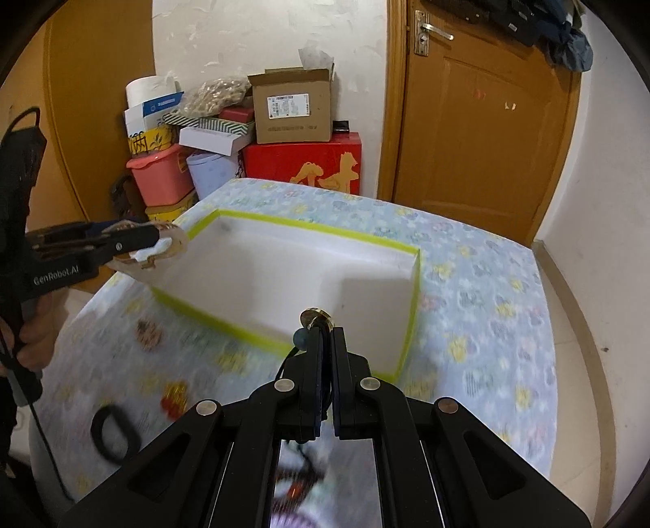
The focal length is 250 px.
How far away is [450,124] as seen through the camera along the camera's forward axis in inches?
27.99

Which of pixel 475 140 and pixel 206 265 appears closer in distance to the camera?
pixel 206 265

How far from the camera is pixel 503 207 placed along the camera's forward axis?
2.994 ft

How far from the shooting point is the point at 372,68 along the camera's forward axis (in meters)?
0.639

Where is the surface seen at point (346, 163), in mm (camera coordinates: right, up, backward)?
(75, 360, -769)

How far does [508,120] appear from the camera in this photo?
63.5cm

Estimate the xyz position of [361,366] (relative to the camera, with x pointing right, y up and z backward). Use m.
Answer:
(0.014, -0.035, -0.089)

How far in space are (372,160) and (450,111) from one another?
0.374 meters

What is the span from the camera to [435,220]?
1.164 feet

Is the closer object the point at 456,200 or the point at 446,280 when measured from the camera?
the point at 446,280

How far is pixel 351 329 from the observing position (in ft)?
0.742

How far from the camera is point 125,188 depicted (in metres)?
0.655

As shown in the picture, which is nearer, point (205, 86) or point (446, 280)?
point (446, 280)

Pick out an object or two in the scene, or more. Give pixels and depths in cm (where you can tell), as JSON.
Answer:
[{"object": "black band", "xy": [112, 431]}, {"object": "flowered tablecloth", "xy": [488, 325], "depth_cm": 22.2}]

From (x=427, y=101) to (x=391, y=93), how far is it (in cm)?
13.1

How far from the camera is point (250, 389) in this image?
0.609 feet

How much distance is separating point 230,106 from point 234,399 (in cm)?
80.1

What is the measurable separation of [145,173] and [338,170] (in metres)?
0.681
